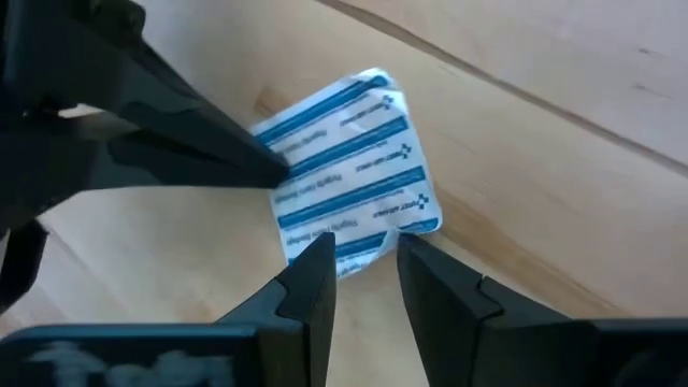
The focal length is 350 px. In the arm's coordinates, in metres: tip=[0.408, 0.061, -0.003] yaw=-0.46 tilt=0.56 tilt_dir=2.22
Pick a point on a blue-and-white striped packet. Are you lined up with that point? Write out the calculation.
Blue-and-white striped packet: pixel (344, 173)
Going straight down, the gripper lands at: (382, 250)
Offset right in the image ≈ -0.014 m
Offset up in the image ≈ 0.024 m
Image right, in the arm's axes = (cos(yaw), sin(yaw)) = (cos(-0.46), sin(-0.46)) = (0.896, -0.444)
Image up, in the arm's axes = (-sin(yaw), cos(yaw)) = (0.444, 0.896)
Move = offset right * image right + offset up * image up = -0.014 * (0.896, -0.444) + 0.024 * (0.444, 0.896) = (-0.002, 0.028) m
New position = tip + move = (0.408, 0.061) + (-0.002, 0.028) = (0.406, 0.089) m
Distance to move = sqrt((-0.002)^2 + 0.028^2) = 0.028 m
Lined up (within 0.02 m)? 0.028 >= 0.02, so no
